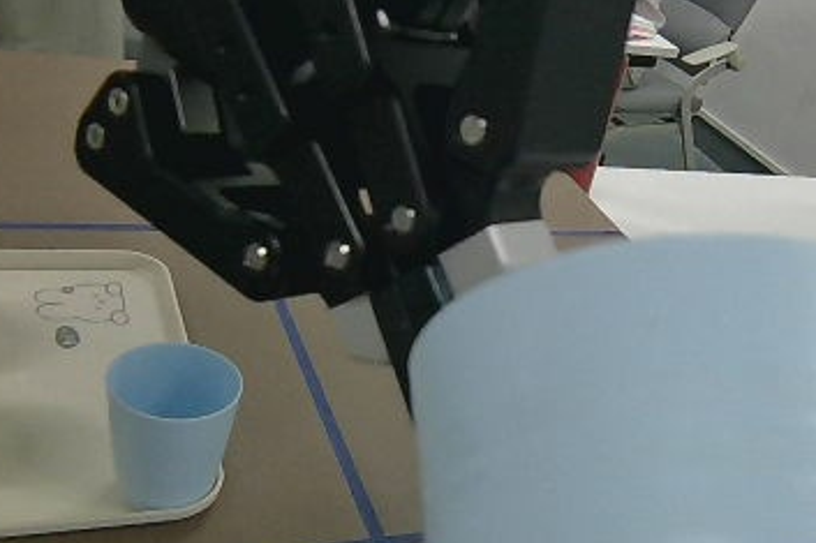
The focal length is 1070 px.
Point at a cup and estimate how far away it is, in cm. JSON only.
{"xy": [174, 391], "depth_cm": 66.0}
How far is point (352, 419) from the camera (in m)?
0.769
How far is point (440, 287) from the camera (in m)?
0.187
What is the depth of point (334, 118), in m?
0.190
